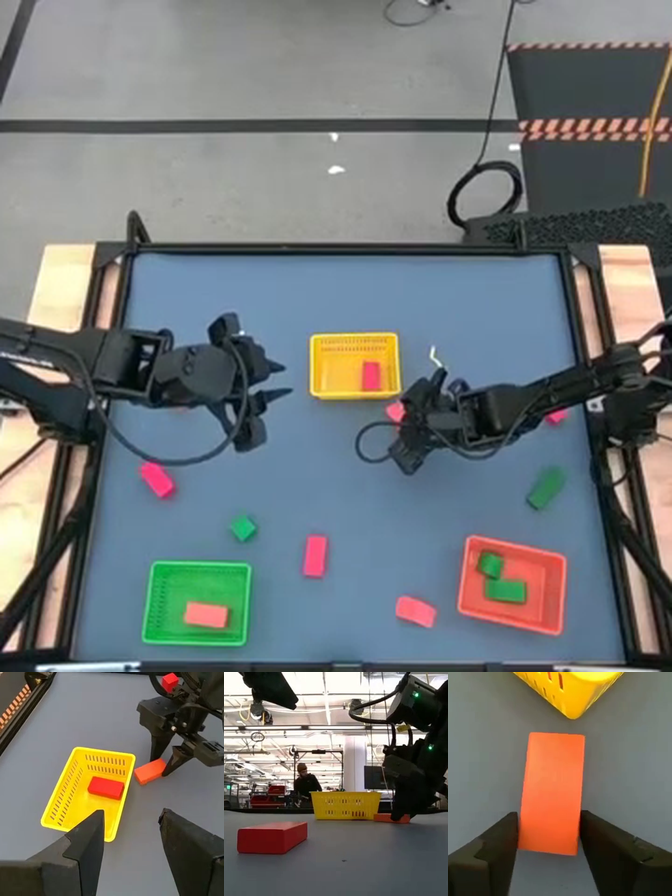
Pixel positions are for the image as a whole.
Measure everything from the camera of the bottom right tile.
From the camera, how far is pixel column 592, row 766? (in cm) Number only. 11.6
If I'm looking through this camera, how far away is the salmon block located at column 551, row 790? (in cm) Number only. 9.7
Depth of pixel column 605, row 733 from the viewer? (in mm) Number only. 118
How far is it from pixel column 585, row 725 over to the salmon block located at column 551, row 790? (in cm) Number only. 4.5
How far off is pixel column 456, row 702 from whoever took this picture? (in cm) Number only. 10.5
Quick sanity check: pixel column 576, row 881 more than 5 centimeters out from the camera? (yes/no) yes
